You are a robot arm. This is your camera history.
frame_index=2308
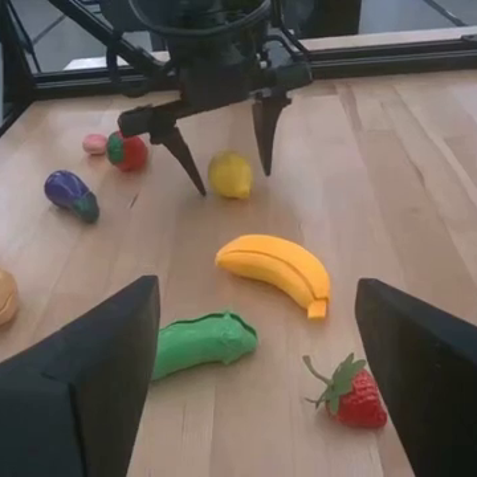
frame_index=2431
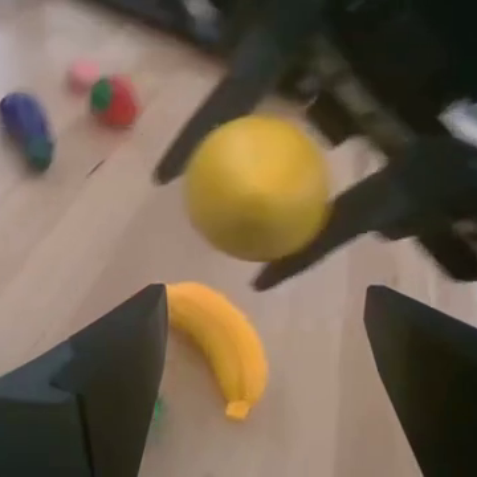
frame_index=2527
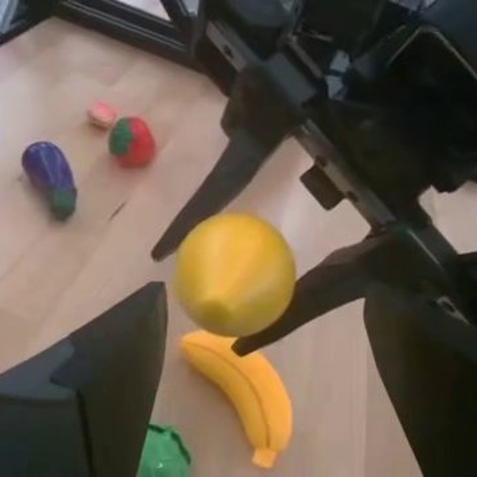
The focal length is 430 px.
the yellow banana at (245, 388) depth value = 27.4 cm.
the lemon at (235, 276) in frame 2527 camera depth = 13.6 cm.
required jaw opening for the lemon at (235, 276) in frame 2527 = 4.0 cm.
